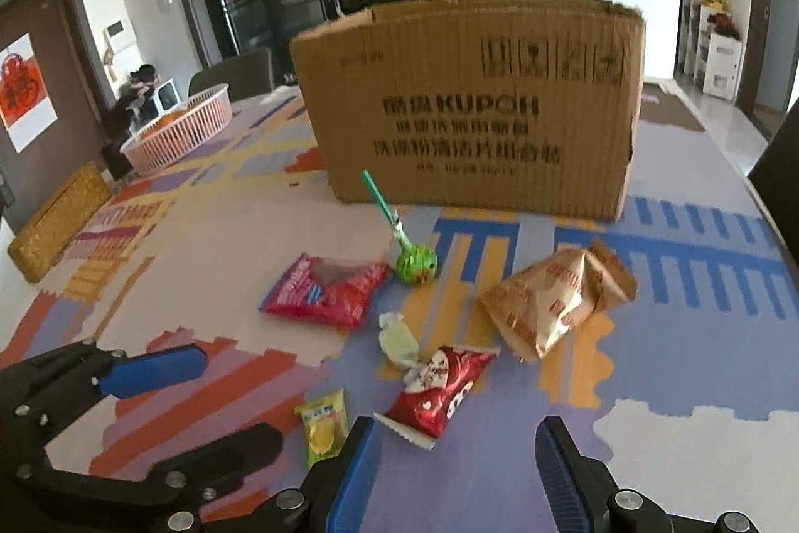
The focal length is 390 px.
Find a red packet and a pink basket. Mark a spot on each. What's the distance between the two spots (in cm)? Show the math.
Red packet: at (426, 405), depth ≈ 17.0 cm
Pink basket: at (154, 150), depth ≈ 47.9 cm
Difference in the image plane ≈ 62.5 cm
Depth difference = 47.9 − 17.0 = 30.9 cm
Total distance = √(difference in the image plane² + depth difference²) = √(62.5² + 30.9²) = 69.7 cm
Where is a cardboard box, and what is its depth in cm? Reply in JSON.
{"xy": [499, 102], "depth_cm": 20.9}
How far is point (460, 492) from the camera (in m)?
0.161
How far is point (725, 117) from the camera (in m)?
2.103
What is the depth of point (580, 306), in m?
0.182
